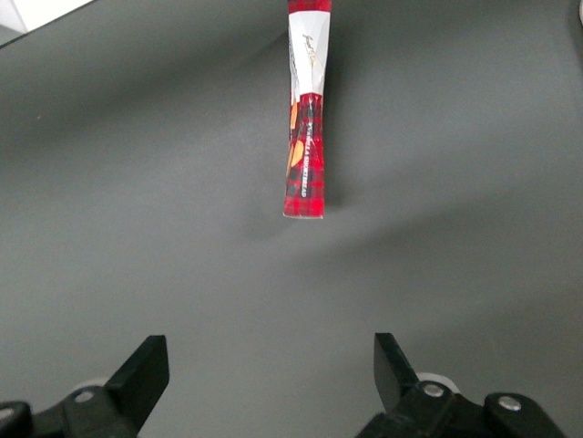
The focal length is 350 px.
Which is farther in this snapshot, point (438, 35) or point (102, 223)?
point (102, 223)

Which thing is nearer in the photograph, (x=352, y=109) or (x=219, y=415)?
(x=352, y=109)

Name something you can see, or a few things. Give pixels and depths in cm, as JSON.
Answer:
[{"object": "box", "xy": [306, 136], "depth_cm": 34.2}]

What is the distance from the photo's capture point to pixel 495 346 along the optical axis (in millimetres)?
472

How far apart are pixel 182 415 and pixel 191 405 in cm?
2.3

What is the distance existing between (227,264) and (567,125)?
45.5 centimetres

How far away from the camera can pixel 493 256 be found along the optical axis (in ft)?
1.481

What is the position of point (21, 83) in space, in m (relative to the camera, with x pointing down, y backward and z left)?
(-0.181, -0.455, 0.353)

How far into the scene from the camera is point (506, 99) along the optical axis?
42.0cm

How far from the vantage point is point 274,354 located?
49.5 cm

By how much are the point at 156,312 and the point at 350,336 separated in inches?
10.75

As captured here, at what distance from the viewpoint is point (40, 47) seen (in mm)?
446

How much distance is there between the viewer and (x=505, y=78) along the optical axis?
0.416 meters

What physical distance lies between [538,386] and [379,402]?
8.48 inches

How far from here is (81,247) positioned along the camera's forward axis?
0.487 m

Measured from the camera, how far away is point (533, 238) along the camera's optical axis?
0.444 meters

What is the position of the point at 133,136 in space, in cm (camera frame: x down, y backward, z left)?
(-11.3, -45.7, 20.9)

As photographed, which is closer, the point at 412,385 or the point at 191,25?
the point at 412,385
